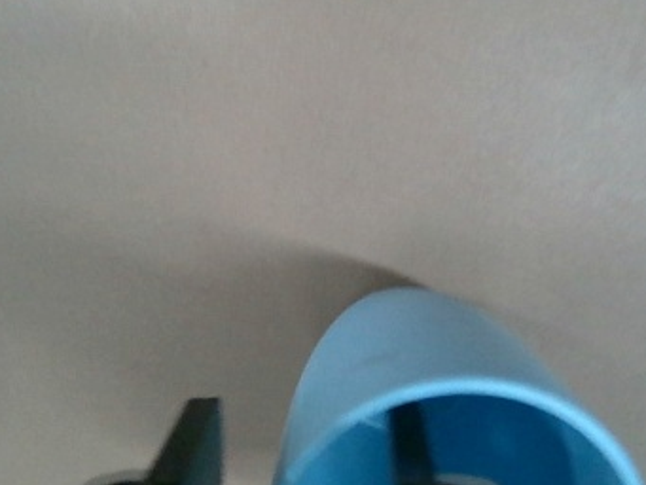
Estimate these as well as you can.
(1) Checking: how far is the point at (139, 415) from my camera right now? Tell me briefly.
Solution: It's roughly 24.3 cm from the lens.
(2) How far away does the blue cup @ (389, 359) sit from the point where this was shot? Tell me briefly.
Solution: It's 14.6 cm away.
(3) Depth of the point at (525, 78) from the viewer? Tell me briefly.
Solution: Around 21.8 cm.
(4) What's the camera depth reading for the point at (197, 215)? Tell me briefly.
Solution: Depth: 22.9 cm.
